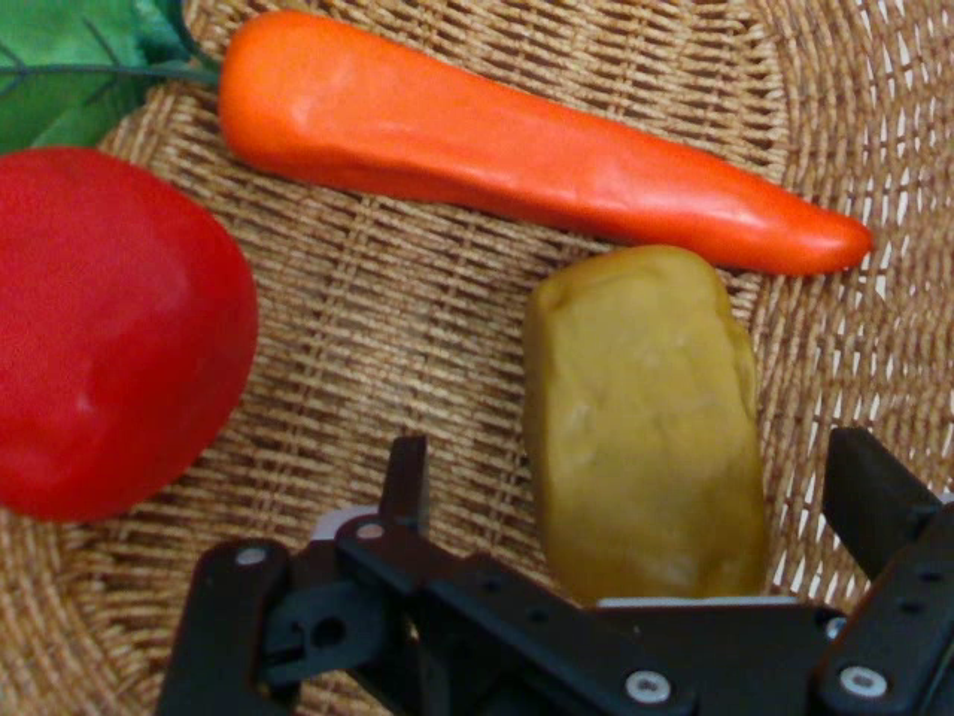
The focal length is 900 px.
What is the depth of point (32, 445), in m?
0.177
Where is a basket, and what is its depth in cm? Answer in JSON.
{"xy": [392, 299], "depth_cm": 25.1}
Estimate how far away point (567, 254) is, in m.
0.258
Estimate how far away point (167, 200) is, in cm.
19.9
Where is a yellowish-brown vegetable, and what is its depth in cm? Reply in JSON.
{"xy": [641, 433], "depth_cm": 19.8}
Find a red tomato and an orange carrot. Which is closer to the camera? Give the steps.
Red tomato: pixel (130, 313), depth ~ 18.3 cm
Orange carrot: pixel (330, 105), depth ~ 22.6 cm
Comparison: 18.3 < 22.6
Answer: red tomato
